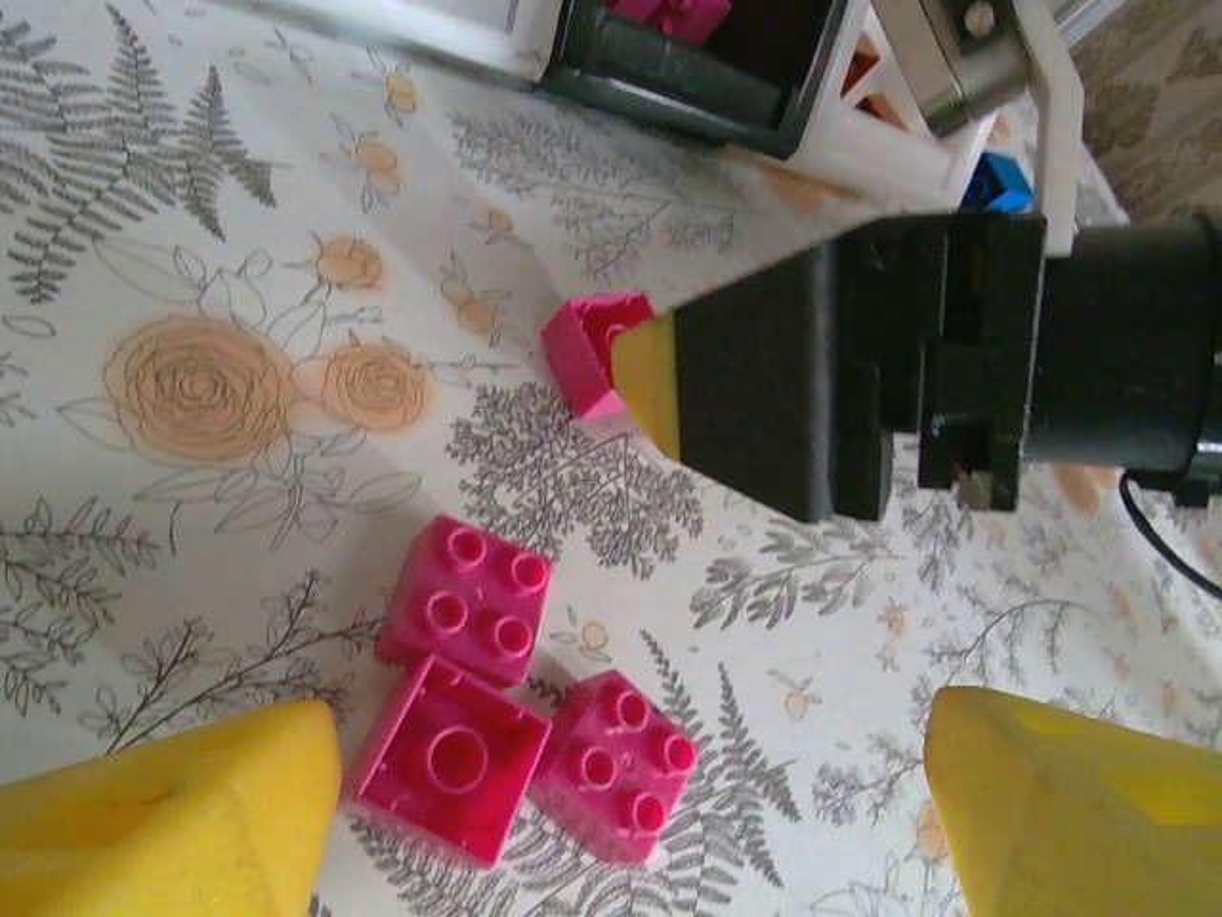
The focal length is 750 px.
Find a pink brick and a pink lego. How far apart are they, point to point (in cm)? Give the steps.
Pink brick: pixel (443, 768), depth: about 15.1 cm
Pink lego: pixel (617, 765), depth: about 17.2 cm
Gap across the image: about 3.6 cm
Depth gap = 17.2 - 15.1 = 2.1 cm
Distance = sqrt(gap across the image^2 + depth gap^2) = sqrt(3.6^2 + 2.1^2) = 4.2 cm
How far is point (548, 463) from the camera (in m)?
0.22
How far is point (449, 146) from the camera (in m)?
0.25
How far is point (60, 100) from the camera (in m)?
0.19
